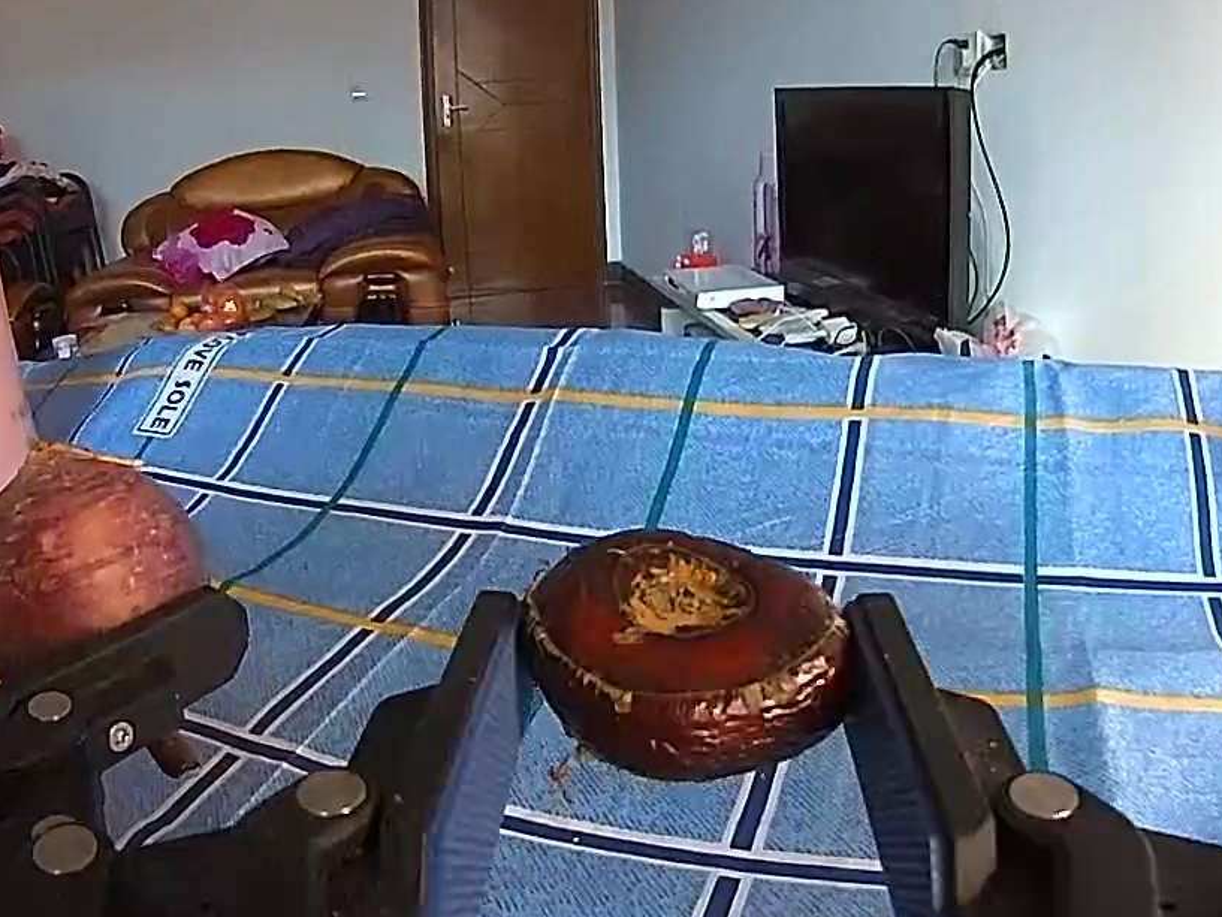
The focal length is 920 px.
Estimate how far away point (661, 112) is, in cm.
373.9
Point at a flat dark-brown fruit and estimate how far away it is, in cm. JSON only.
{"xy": [691, 652], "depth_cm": 10.4}
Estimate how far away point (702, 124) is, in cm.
326.7
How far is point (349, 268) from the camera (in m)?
3.22
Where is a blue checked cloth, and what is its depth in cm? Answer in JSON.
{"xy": [1152, 762], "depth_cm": 22.6}
